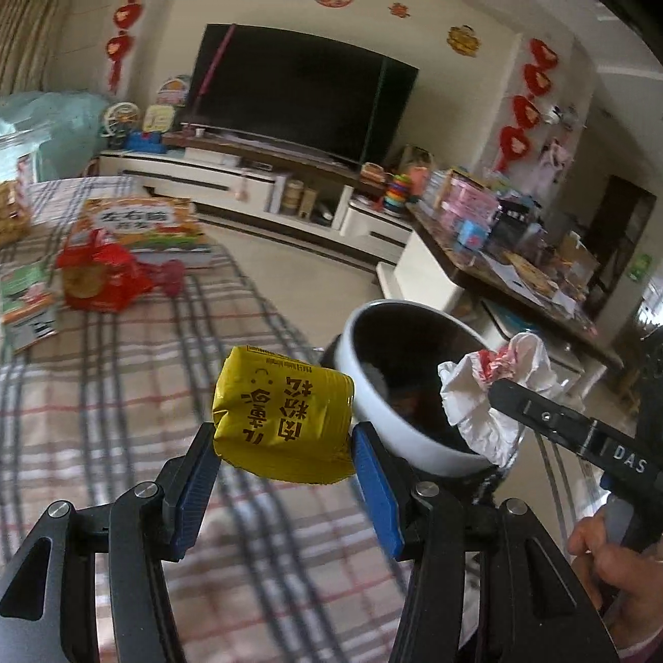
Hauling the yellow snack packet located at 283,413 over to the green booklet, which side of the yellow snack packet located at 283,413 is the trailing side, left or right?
right

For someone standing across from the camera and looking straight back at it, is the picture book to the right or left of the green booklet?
left

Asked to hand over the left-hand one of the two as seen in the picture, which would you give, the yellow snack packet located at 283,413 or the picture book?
the picture book

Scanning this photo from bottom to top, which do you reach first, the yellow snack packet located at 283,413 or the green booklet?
the yellow snack packet

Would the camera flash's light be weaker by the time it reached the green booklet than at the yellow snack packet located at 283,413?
yes

